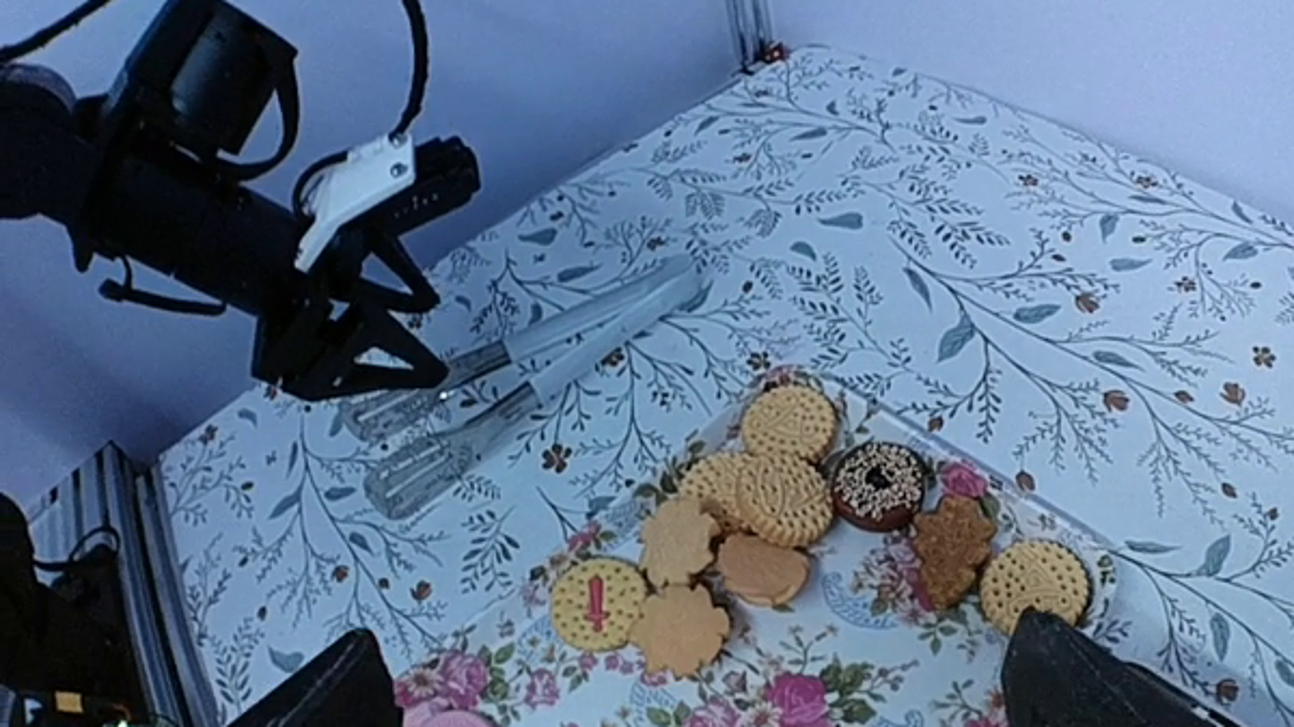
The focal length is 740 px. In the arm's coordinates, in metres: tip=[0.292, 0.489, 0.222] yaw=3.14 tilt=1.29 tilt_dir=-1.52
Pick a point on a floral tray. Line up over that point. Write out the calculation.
Floral tray: at (850, 702)
Spot straight below the gripper: below the picture
Gap right in the picture: about 0.024 m
Gap up in the picture: about 0.053 m
Picture right, in the arm's axes = (cos(yaw), sin(yaw)) = (cos(3.14), sin(3.14)) = (-1.000, 0.002)
Picture up, in the arm's axes = (-sin(yaw), cos(yaw)) = (-0.002, -1.000)
Move = gap right * picture right + gap up * picture up = 0.024 * (-1.000, 0.002) + 0.053 * (-0.002, -1.000) = (-0.024, -0.053) m
Goal = tip + move = (0.292, 0.489) + (-0.024, -0.053) = (0.268, 0.436) m
Length of the move = sqrt((-0.024)^2 + (-0.053)^2) = 0.058 m
Lined up already (within 0.02 m)? 0.058 >= 0.02, so no
